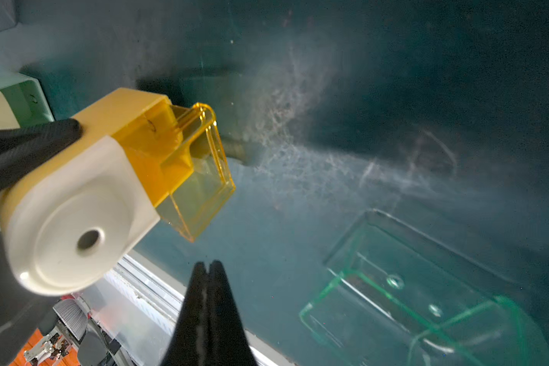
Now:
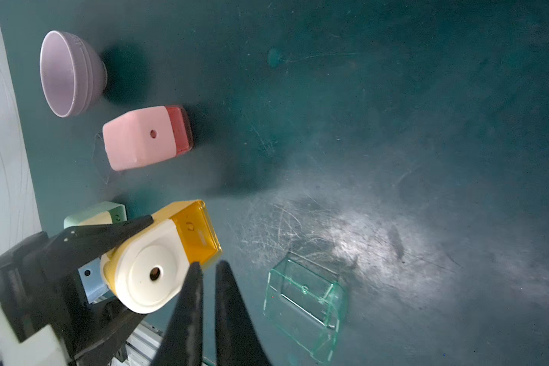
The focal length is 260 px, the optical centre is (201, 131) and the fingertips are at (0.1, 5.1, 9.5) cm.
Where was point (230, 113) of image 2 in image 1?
out of view
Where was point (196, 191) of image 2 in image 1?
[158, 58]
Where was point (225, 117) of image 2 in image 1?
out of view
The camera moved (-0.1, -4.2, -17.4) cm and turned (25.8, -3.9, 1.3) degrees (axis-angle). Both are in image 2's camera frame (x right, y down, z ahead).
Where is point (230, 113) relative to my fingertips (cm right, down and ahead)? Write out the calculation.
In image 1: out of view, so can't triangulate
Estimated depth ~ 27.1 cm
Right of the camera = (x - centre x) * depth / focal length = (230 - 201) * 27.1 / 260 = 3.0 cm
Down from the camera = (y - centre y) * depth / focal length = (113 - 131) * 27.1 / 260 = -1.9 cm
Offset = (right, down, depth) - fingertips = (3.0, -1.9, 27.1) - (0.1, 5.1, 9.5) = (2.9, -7.0, 17.6) cm
Between the fingers? no
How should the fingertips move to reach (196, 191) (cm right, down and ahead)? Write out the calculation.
In image 1: (158, 58)
Lens distortion: small, but non-square pixels can throw off triangulation
Estimated depth ~ 31.5 cm
Right of the camera ~ -0.5 cm
Down from the camera ~ 6.8 cm
Offset = (right, down, depth) - fingertips = (-0.5, 6.8, 31.5) - (0.1, 5.1, 9.5) = (-0.6, 1.7, 22.0) cm
Between the fingers? no
